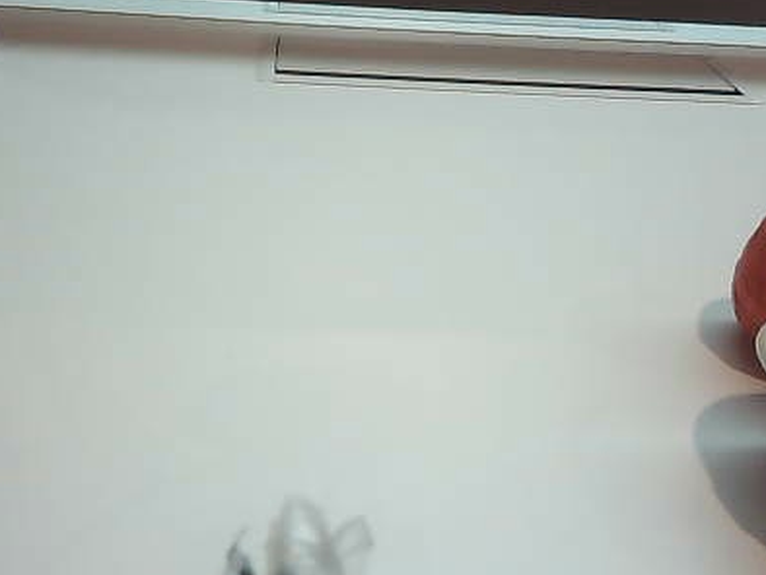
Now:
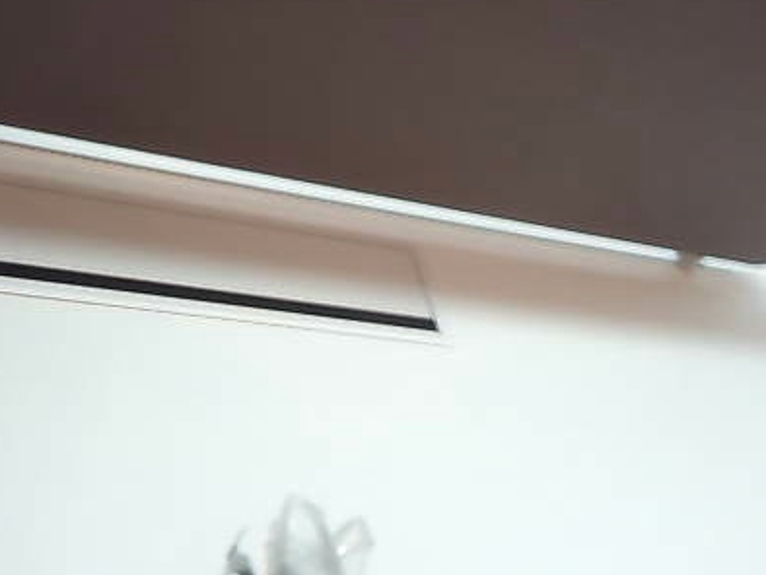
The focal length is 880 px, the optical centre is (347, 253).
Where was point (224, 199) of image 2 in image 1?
[517, 40]
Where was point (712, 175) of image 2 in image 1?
out of view
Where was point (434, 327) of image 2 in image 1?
[739, 93]
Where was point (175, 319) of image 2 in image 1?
[497, 94]
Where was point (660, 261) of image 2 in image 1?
out of view
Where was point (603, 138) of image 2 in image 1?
out of view
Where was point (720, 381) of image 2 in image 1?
out of view
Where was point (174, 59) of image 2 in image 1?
out of view
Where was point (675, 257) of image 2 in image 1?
out of view
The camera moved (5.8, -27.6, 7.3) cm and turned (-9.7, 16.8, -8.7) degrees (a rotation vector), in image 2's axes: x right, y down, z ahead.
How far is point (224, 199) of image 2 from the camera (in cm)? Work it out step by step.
Match in image 1: (517, 40)
Lens distortion: small
With the camera's turn undone = (517, 40) rotated by (9.7, -16.8, 8.7) degrees = (302, -111)
Disparity in y = -111 - 199 = -310 px
Pixels from centre = -111 - 253 = -364 px
Depth = (focal length * move down - pixels from centre * move ahead) / disparity = (880 * (-27.6) - (-364) * 7.3) / (-310) = (-24288 - (-2657.2)) / (-310) = -21630.8 / (-310) = 69.8 cm
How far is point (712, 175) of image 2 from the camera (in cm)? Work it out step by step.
Match in image 1: out of view, so can't triangulate
Depth ~ 79.1 cm
